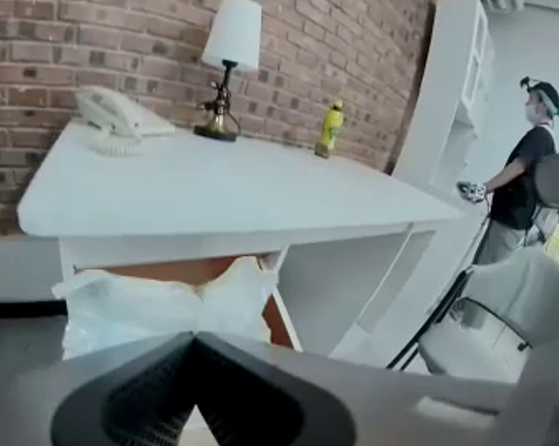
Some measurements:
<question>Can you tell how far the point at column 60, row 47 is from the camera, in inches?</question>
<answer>The depth is 15.5 in.</answer>
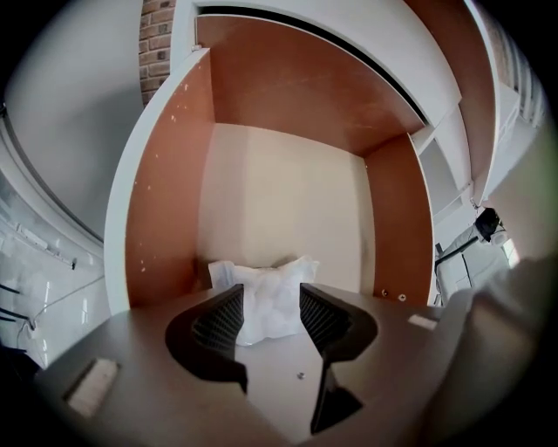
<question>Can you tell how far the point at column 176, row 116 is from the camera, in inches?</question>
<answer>The depth is 2.5 in.</answer>
